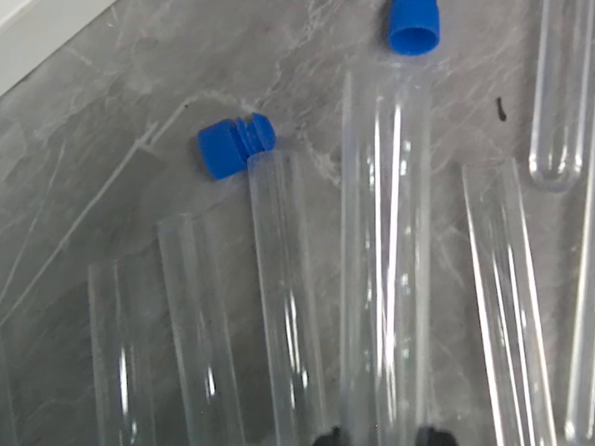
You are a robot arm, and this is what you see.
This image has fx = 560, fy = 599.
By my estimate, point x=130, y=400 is 18.9 centimeters from the camera.
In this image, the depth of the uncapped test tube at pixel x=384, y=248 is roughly 16.4 centimeters.
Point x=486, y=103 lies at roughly 15.6 centimeters from the camera.
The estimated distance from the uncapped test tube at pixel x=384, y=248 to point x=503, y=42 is 6.8 centimeters.
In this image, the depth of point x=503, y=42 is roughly 15.5 centimeters.
